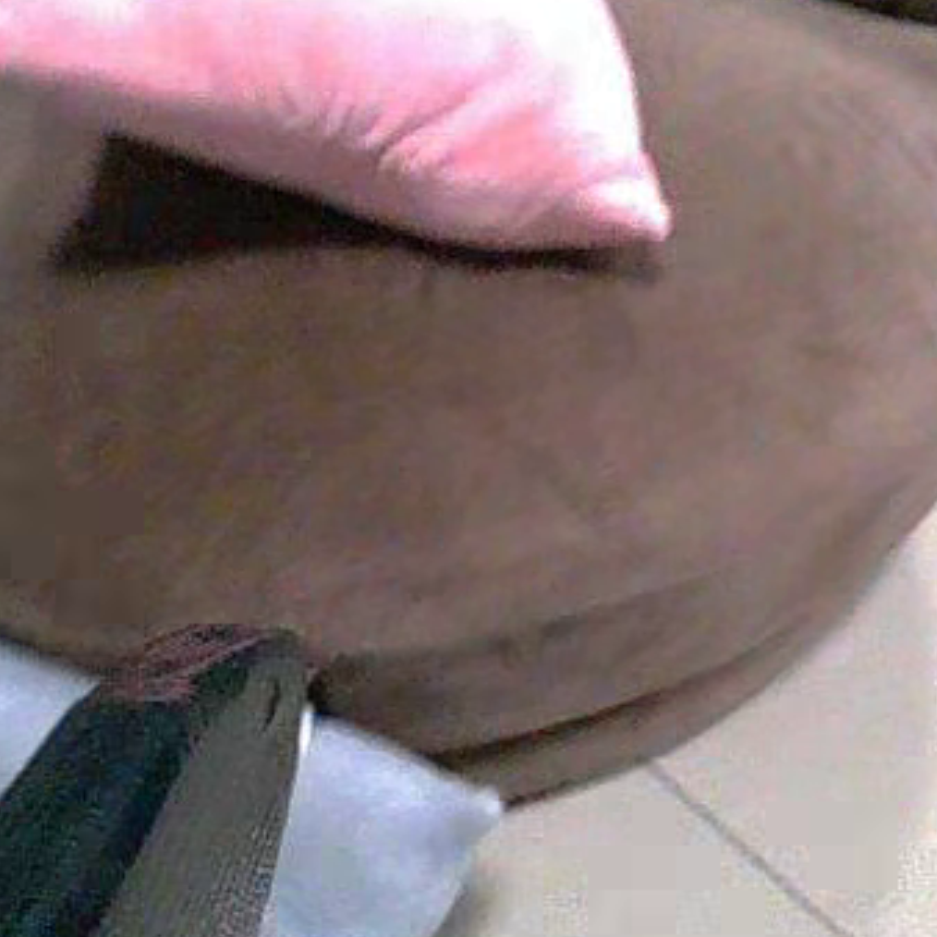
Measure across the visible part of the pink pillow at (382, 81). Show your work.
Actual span ~ 22.4 cm
Endpoints: (29, 81), (630, 81)
Span in pixels = 630 - 29 = 601 px
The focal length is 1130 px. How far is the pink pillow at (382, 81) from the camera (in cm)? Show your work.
Depth = focal length * actual span / span in pixels = 1130 * 22.4 / 601 = 42.1 cm
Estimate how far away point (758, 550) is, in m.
0.513
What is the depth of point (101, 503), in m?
0.451
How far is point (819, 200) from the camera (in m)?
0.555
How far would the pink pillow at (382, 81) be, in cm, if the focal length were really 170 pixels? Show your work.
Depth = focal length * actual span / span in pixels = 170 * 22.4 / 601 = 6.3 cm
